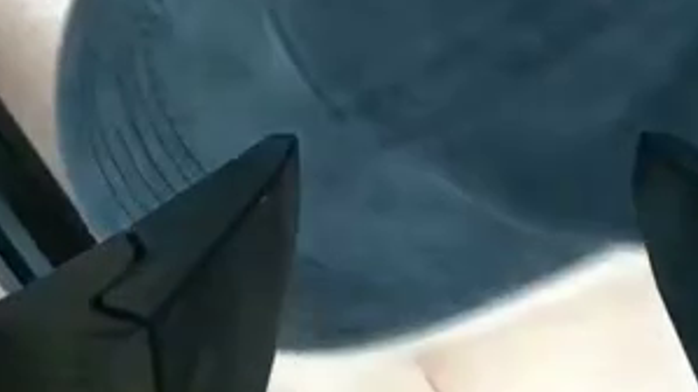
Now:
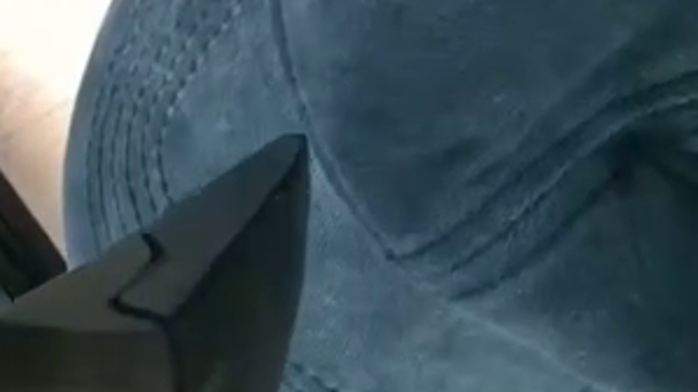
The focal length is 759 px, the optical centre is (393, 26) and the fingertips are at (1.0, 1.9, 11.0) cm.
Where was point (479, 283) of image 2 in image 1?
[404, 136]
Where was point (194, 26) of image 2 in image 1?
out of view
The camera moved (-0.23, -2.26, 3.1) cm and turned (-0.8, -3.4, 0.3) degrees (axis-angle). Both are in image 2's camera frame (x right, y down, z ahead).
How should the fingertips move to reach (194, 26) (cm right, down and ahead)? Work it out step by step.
In image 1: out of view, so can't triangulate
Depth by eye ≈ 11.8 cm
Right of the camera = (x - centre x) * depth / focal length = (194 - 393) * 11.8 / 759 = -3.1 cm
Down from the camera = (y - centre y) * depth / focal length = (26 - 26) * 11.8 / 759 = 0.0 cm
From the fingertips = (right, down, depth) - fingertips = (-3.1, 0.0, 11.8) - (1.0, 1.9, 11.0) = (-4.1, -1.9, 0.8) cm
Between the fingers? maybe
